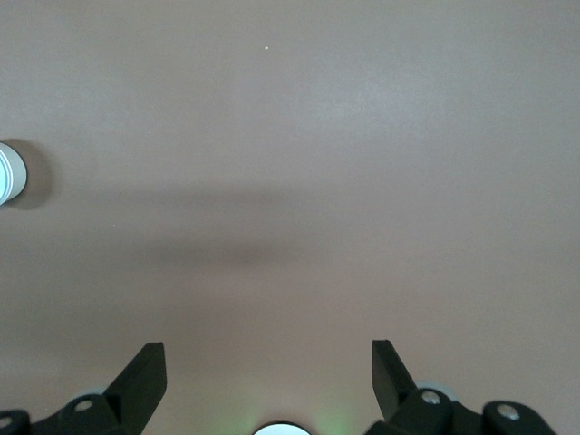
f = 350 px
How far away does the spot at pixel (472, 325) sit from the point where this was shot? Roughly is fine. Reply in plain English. The spot at pixel (472, 325) sits about 62 centimetres away.
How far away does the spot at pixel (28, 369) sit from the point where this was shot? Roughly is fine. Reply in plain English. The spot at pixel (28, 369) sits about 70 centimetres away.
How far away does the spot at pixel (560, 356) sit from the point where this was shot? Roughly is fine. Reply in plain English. The spot at pixel (560, 356) sits about 63 centimetres away.
